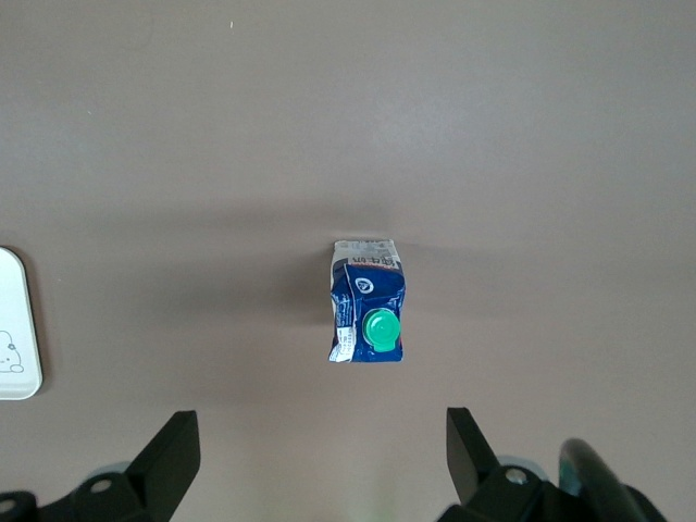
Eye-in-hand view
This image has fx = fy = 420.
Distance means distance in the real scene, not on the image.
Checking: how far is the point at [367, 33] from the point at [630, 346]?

537 millimetres

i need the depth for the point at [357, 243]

532 millimetres

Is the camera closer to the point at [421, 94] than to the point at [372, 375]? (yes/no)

yes

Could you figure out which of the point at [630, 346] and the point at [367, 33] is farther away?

the point at [630, 346]

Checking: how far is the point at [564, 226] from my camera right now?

538 millimetres

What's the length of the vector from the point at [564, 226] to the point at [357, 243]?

268 millimetres

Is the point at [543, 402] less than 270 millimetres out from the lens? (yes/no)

no

